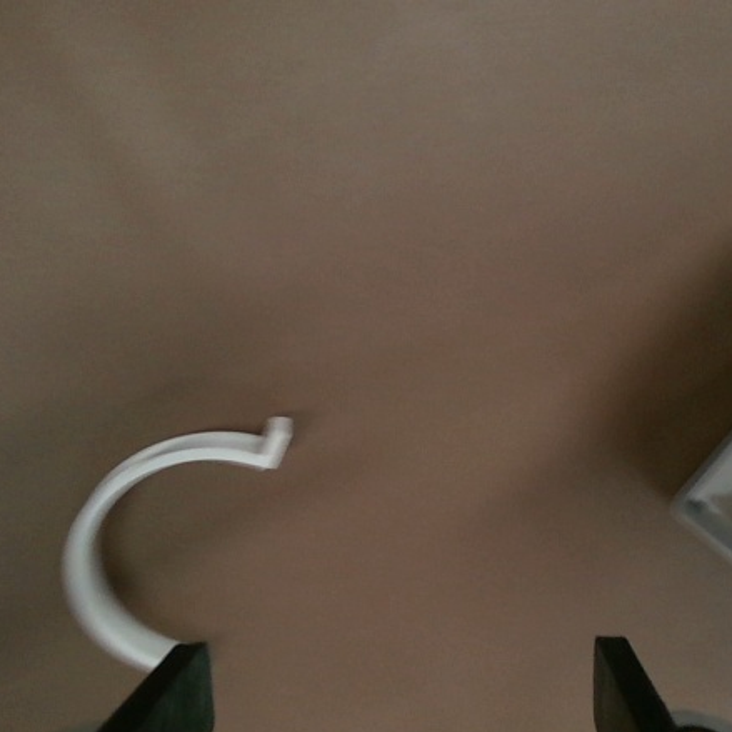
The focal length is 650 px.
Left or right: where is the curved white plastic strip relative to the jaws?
Left.
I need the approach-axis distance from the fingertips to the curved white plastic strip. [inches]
8.6 in.
